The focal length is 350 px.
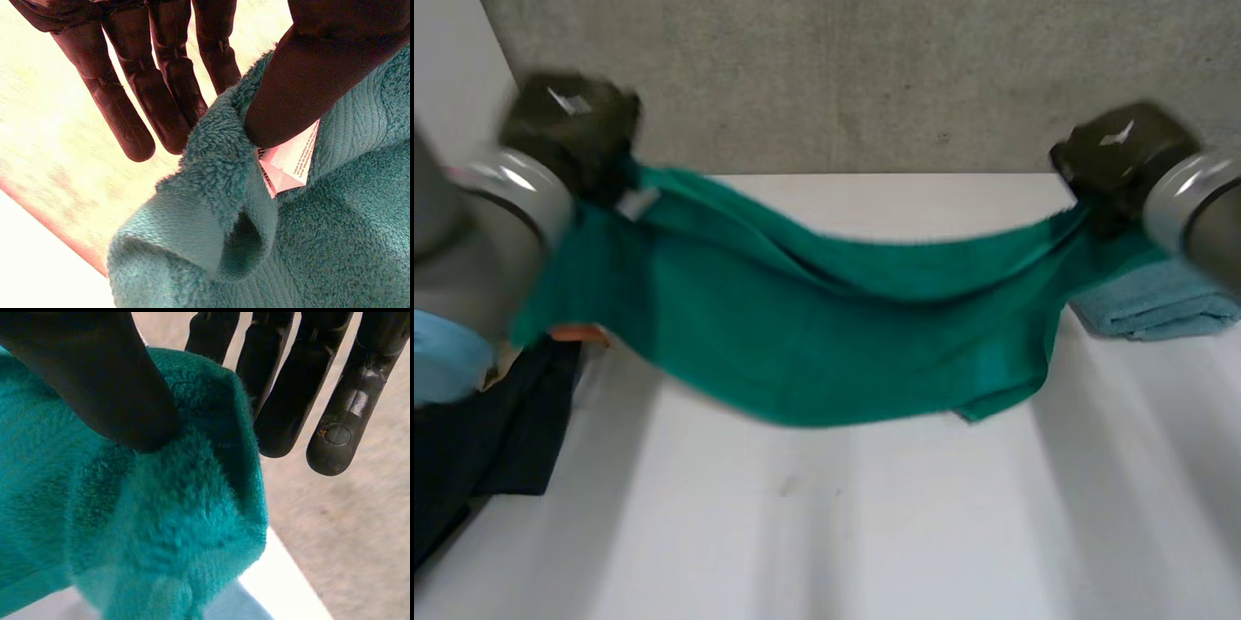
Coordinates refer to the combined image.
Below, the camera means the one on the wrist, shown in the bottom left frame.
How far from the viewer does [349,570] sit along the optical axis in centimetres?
62.6

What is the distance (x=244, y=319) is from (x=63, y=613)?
1.796 feet

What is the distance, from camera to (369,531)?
1.958 ft

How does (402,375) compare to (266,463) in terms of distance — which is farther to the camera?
(266,463)

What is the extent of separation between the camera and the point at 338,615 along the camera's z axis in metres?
0.651

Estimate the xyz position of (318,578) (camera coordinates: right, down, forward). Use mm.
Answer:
(220, 217, 657)

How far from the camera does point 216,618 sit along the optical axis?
1.145ft

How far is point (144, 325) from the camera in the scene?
28.72 inches

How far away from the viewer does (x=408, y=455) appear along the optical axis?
1.790ft

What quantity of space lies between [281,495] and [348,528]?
0.437ft

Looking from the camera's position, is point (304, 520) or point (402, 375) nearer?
point (402, 375)

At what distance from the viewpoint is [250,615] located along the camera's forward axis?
1.263 feet

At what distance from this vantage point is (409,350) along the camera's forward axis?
51.6cm

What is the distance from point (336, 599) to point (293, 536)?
0.470 feet

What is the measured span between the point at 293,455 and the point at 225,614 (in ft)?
1.168

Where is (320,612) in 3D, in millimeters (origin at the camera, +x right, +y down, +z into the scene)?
(218, 277, 641)
